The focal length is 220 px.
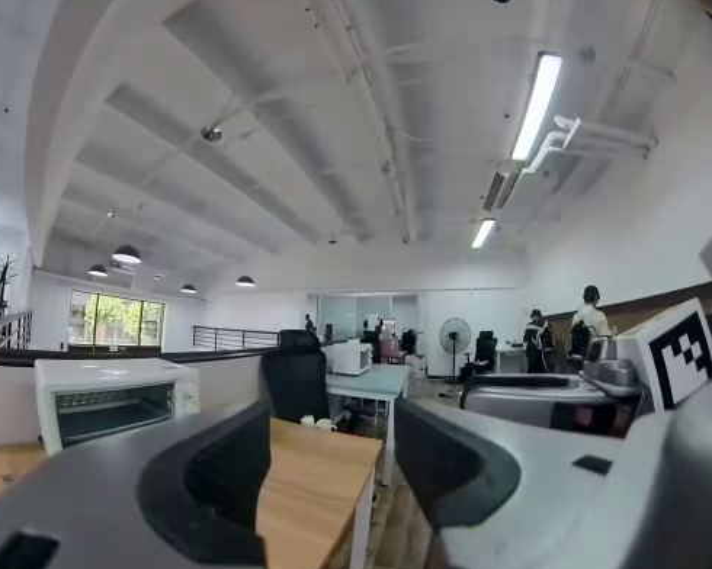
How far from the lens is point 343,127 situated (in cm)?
246.2

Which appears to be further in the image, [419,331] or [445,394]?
[419,331]

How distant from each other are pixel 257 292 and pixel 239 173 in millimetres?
3465

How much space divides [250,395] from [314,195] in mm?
3781

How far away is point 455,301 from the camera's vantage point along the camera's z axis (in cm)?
505.7

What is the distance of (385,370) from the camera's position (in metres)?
2.106

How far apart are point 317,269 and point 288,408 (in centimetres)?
487.8

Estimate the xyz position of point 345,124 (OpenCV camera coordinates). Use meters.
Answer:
(-0.099, -2.006, 2.414)

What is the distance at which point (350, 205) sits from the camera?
4.310 meters

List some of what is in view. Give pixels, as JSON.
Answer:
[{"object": "toaster oven", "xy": [109, 401]}]

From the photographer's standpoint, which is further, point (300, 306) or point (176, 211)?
point (300, 306)

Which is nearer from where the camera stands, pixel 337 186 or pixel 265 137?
pixel 265 137

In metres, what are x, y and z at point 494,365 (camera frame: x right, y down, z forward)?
(3.093, 1.735, 4.309)

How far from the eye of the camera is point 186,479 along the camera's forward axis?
0.031 meters

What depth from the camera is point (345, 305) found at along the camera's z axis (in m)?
5.871

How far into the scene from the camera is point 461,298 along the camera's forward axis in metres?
5.039

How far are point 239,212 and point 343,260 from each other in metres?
2.840

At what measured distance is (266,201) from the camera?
4.079 meters
